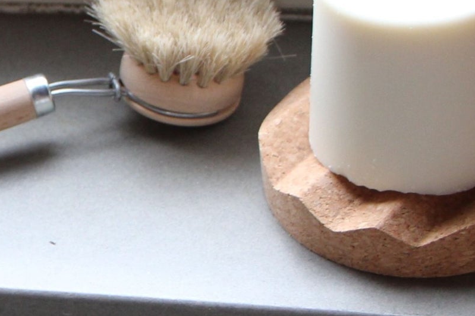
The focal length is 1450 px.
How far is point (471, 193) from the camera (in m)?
0.483
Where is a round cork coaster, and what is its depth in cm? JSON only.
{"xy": [418, 216], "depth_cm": 47.3}
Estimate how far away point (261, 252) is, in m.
0.494
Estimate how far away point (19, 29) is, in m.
0.597
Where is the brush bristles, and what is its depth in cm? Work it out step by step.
Position in the image: (185, 21)
Edges: (93, 2), (274, 37)
Span in the image = √((274 − 93)² + (37 − 2)²) = 184 px
True span ≈ 6.7 cm
Depth = focal length × true span / span in the image = 1450 × 6.7 / 184 = 52.8 cm
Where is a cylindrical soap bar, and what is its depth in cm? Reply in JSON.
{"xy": [417, 58], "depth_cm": 45.0}
